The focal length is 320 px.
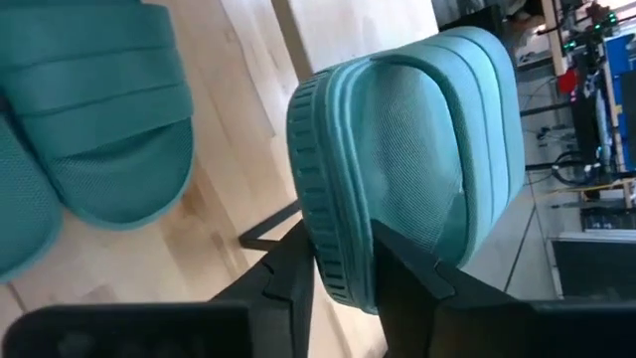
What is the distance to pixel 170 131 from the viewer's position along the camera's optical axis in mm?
236

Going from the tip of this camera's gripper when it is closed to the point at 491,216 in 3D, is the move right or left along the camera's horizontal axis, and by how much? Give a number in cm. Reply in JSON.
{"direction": "right", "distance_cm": 5.3}

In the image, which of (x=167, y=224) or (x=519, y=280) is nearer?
(x=167, y=224)

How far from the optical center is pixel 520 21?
2.41 m

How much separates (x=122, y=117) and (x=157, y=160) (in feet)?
0.15

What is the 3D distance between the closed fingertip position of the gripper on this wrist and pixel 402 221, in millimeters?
24

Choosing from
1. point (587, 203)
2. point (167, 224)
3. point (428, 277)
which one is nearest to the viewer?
point (428, 277)

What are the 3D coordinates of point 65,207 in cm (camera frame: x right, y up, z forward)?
(-15.8, -2.0, 20.2)

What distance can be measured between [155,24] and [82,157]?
0.09m

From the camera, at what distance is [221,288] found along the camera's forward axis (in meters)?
0.27

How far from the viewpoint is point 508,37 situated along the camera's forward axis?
227.9 cm

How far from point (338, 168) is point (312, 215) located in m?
0.01

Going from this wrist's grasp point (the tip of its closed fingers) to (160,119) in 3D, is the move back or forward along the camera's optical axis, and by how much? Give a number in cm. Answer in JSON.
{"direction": "forward", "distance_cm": 9.8}

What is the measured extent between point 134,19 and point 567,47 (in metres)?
3.07

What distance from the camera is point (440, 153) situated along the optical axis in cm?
12.5

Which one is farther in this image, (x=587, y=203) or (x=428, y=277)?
(x=587, y=203)

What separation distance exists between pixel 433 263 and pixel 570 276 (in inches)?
211.86

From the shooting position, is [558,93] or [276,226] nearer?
[276,226]

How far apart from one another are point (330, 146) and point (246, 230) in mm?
228

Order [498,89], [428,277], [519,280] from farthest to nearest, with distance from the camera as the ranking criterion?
[519,280], [498,89], [428,277]

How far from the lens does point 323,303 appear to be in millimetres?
349

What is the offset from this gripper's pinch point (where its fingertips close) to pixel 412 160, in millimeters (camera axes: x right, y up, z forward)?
(26, 24, 12)

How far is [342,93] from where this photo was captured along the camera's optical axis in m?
0.09

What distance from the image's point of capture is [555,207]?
4.56m

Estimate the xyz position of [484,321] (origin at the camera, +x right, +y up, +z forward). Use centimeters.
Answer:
(2.5, -2.1, 4.7)

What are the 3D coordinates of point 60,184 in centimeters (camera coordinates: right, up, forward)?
(-14.8, -0.5, 18.5)

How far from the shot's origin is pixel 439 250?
0.392ft
